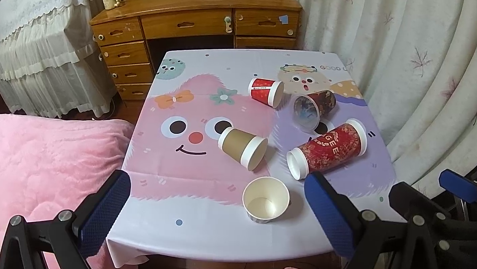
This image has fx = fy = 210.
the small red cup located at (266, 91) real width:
63 mm.
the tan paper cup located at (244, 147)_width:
62 mm.
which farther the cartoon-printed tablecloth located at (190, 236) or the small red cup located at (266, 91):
The small red cup.
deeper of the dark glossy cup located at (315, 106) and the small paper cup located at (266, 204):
The dark glossy cup.
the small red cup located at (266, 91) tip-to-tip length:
92 mm.
